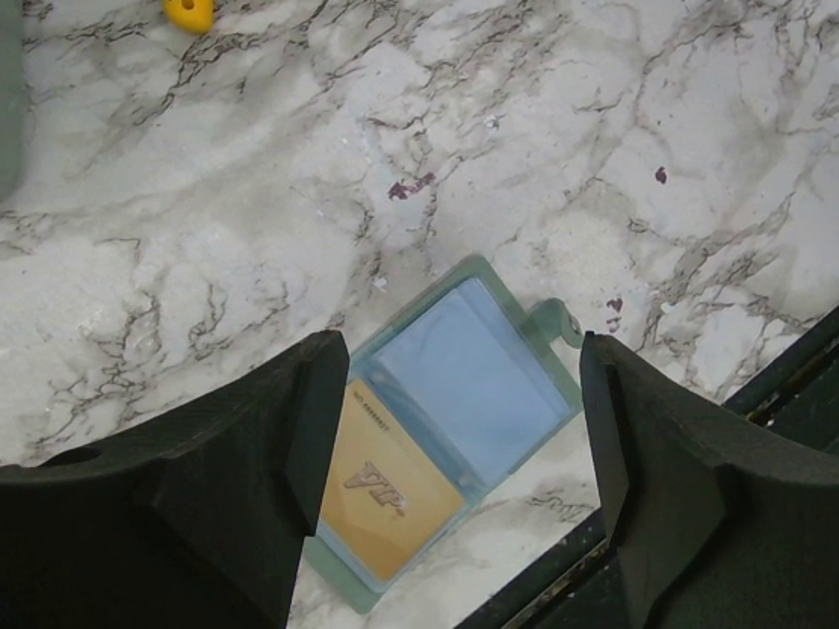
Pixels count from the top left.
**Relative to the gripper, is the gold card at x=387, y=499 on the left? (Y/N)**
Y

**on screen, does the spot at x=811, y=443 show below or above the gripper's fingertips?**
below

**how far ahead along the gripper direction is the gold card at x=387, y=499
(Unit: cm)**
1.8 centimetres

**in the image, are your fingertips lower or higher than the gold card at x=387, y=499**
higher

